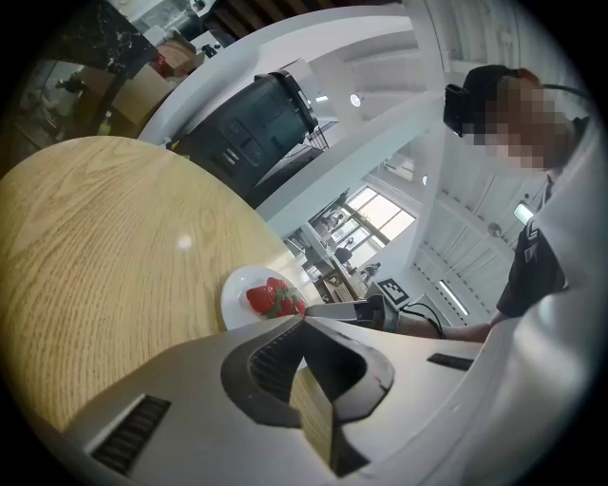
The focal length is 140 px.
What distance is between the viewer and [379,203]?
5.342 meters

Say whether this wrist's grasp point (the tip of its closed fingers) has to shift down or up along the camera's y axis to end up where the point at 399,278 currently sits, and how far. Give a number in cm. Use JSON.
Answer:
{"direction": "down", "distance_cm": 116.7}

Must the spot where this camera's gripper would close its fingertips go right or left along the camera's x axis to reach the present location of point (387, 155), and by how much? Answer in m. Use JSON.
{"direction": "right", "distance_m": 0.551}

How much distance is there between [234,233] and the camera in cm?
23.9

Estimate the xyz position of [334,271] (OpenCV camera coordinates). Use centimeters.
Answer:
(16.6, 15.5, 75.6)

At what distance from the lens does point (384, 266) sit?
4.625 meters

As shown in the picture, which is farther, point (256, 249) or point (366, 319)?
point (256, 249)

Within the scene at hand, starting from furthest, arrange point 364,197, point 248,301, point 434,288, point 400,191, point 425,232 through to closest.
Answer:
1. point 364,197
2. point 400,191
3. point 434,288
4. point 425,232
5. point 248,301

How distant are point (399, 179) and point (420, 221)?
3.451 metres

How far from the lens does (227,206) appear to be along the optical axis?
0.927ft

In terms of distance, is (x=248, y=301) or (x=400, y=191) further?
(x=400, y=191)

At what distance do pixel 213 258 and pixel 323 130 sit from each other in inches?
295.31

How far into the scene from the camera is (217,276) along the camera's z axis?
0.481 feet

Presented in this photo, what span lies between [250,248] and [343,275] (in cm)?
57.7

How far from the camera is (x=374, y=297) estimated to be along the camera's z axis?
207 millimetres

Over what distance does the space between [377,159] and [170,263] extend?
3.547 feet

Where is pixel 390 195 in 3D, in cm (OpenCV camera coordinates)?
(353.1, -196.6, 517.5)

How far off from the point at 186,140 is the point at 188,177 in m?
0.753

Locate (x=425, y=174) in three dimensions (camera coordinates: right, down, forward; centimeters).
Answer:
(398.9, -228.4, 363.9)

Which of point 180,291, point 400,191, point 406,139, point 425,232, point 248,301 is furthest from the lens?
point 400,191

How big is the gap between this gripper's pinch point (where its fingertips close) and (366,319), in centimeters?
13.9

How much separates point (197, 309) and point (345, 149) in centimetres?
97.9

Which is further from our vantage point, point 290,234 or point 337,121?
point 337,121

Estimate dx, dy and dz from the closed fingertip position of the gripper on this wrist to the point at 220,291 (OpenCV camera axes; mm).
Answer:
(-97, -1, 28)

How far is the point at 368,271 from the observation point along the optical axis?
4545mm

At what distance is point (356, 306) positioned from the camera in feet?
0.671

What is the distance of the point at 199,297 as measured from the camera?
11.1 centimetres
